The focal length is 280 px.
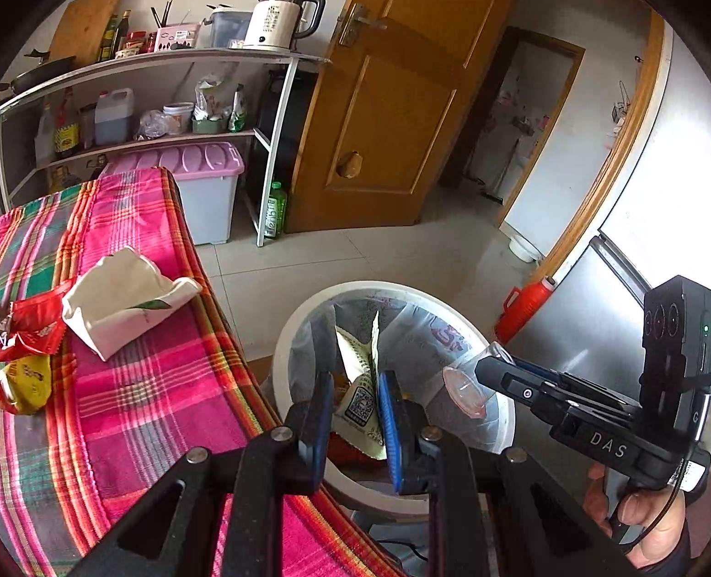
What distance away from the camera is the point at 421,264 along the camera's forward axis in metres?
1.278

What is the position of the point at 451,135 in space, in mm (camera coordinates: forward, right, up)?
(1176, 467, 758)

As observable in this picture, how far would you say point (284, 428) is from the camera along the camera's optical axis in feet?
0.255

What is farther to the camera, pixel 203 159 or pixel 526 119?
pixel 526 119

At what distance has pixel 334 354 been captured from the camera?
1.096 ft

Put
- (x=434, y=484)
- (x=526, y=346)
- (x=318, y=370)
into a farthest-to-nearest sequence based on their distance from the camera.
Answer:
(x=526, y=346)
(x=318, y=370)
(x=434, y=484)

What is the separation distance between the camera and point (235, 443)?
0.115 metres

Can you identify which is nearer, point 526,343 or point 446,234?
point 526,343

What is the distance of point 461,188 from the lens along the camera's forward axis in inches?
104.92

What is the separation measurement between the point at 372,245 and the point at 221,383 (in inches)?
45.68

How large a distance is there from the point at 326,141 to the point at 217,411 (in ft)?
3.266

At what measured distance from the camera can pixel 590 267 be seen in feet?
1.351

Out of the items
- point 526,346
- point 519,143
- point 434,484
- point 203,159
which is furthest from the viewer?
point 519,143

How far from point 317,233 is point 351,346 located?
1.105 m

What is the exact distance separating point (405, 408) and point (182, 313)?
15.0cm

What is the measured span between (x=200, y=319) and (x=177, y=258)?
68 mm

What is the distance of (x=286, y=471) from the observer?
64mm

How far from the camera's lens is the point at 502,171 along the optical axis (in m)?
2.925

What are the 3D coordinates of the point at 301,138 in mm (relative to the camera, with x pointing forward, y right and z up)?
(883, -189, 534)

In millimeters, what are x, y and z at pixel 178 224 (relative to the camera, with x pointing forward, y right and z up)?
(224, -168, 63)

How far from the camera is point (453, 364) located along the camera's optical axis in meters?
0.314

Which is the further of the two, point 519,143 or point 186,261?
point 519,143

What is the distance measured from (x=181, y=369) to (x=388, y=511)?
0.156m
